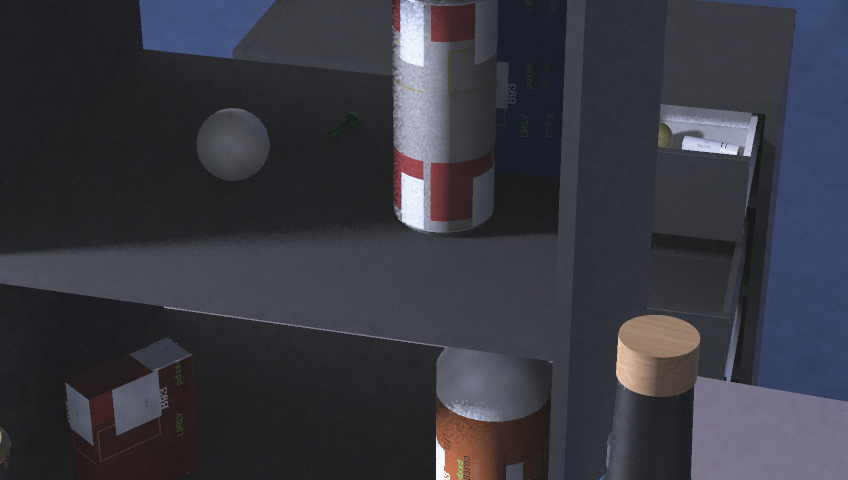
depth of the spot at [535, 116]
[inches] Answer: 39.0
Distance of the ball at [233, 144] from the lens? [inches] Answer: 38.5
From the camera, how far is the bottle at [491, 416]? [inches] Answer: 38.3
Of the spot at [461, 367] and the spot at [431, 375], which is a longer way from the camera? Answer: spot at [431, 375]
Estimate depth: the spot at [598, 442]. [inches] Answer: 39.4
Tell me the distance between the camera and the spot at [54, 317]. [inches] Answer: 42.8
